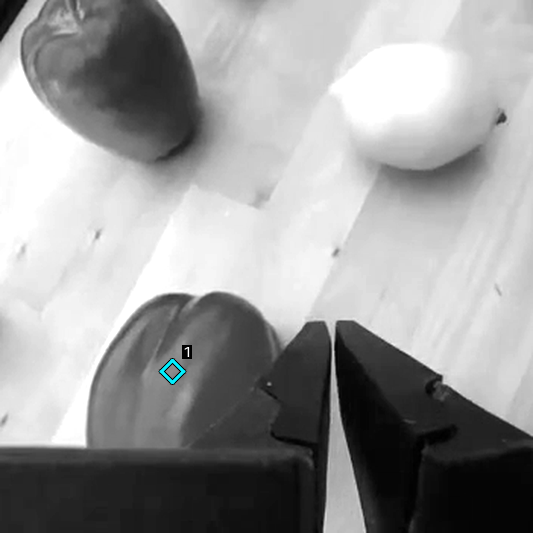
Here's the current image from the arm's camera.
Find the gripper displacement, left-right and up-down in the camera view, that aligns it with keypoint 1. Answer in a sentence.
The gripper is lined up with keypoint 1 once it moves 4.8cm left and 3.7cm down.
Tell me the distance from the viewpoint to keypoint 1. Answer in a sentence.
The estimated depth of keypoint 1 from the camera is 16.9cm.
